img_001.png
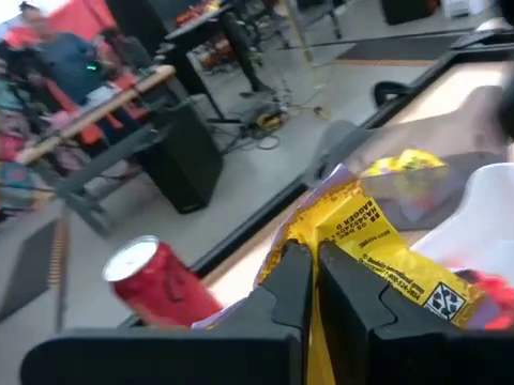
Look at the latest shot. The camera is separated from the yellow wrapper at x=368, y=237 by eleven centimetres.
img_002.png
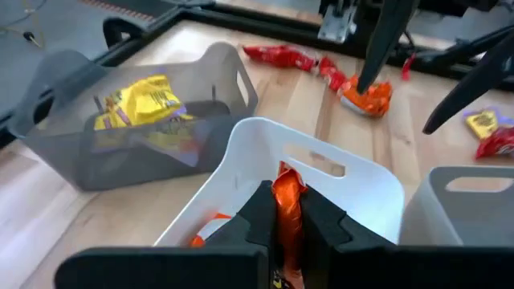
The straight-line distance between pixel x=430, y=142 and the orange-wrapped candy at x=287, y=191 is thirty-four centimetres.
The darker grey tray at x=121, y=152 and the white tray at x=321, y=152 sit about seventeen centimetres from each other.
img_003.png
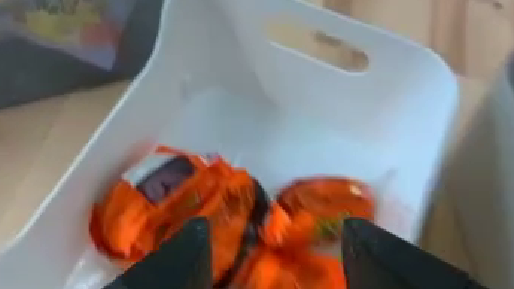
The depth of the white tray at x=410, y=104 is twenty-three centimetres.
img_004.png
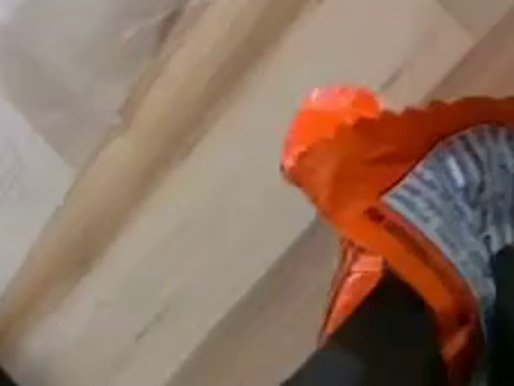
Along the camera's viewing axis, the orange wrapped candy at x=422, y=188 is nine centimetres out.
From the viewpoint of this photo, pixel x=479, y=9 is eleven centimetres away.
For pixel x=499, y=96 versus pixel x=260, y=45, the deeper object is pixel x=260, y=45.
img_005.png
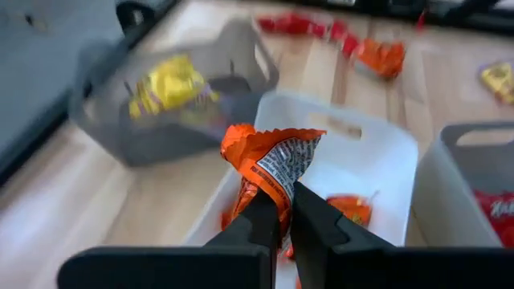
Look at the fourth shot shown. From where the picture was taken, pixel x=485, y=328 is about nine centimetres away.
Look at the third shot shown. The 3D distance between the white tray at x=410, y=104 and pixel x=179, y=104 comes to twelve centimetres.
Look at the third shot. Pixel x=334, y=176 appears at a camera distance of twenty-six centimetres.
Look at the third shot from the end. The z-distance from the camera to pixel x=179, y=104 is twenty-seven centimetres.
